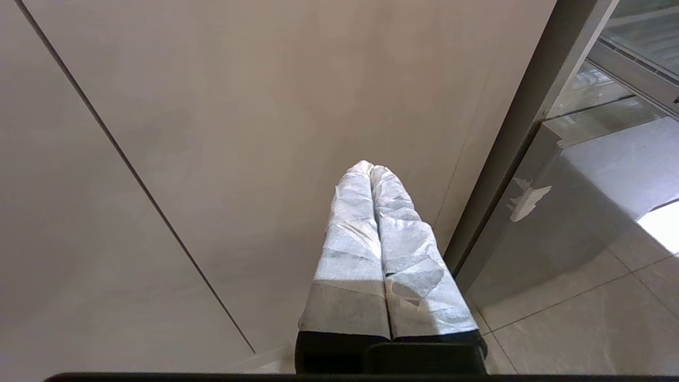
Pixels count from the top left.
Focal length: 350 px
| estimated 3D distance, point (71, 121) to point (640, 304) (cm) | 144.6 |
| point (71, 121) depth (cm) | 32.6 |
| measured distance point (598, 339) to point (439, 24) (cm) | 108.0 |
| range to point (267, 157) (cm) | 45.7 |
